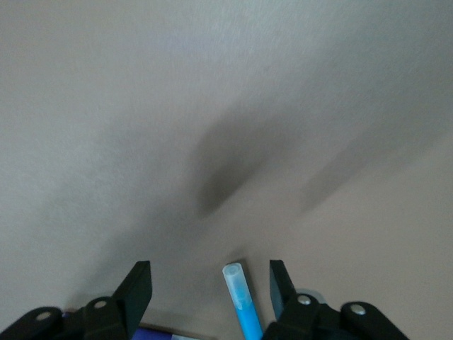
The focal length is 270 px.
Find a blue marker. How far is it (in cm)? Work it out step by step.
Position in the image: (233, 273)
Edge pixels: (234, 305), (251, 299)
Size in pixels = √((251 - 234)² + (305 - 299)²) = 18 px
True size ≈ 1.4 cm
Depth = focal length · true size / size in pixels = 270 · 1.4 / 18 = 21.0 cm
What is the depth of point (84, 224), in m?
0.203
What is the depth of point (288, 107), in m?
0.178
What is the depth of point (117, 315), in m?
0.102
